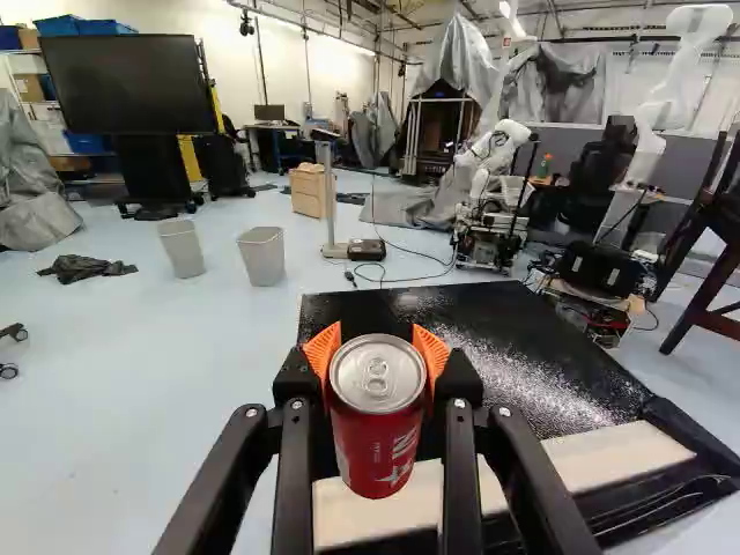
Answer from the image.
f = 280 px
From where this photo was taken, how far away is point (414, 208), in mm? Approx. 3604 mm.
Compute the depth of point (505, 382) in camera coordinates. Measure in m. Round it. Approx. 0.37 m.
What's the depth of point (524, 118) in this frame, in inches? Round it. Approx. 120 in.
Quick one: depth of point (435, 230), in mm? Approx. 3306 mm.
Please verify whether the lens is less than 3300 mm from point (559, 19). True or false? False.
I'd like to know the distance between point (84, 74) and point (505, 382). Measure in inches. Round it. Approx. 170 in.
